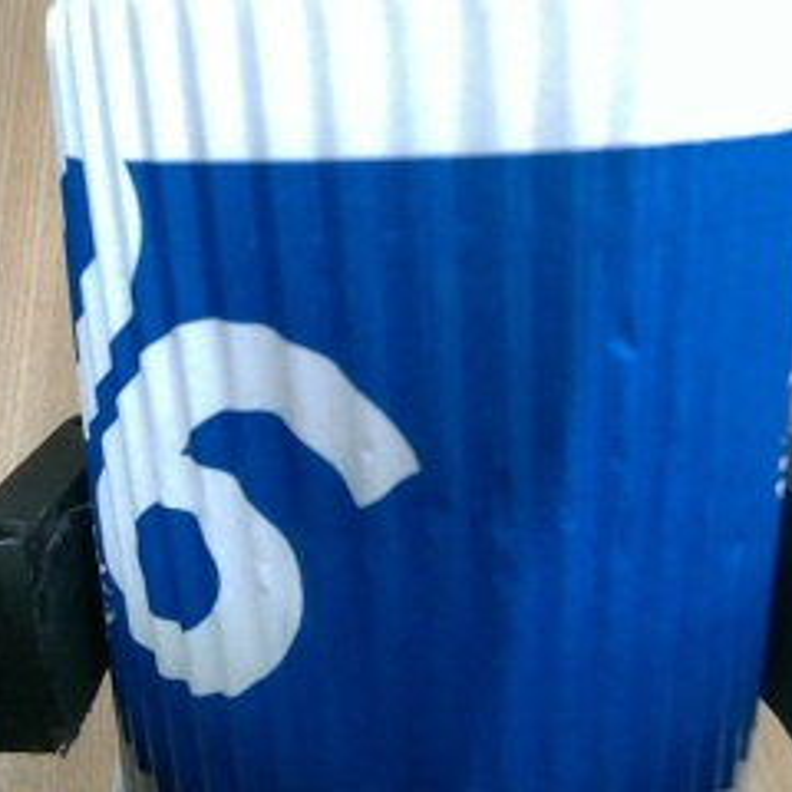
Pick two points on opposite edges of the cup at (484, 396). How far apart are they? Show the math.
Actual size ~ 5.9 cm
Endpoints: (80, 396), (790, 396)
Apparent size = 790 - 80 = 710 px
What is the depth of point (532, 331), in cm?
4.8
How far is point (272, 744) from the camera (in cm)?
5.9
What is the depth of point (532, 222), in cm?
4.6
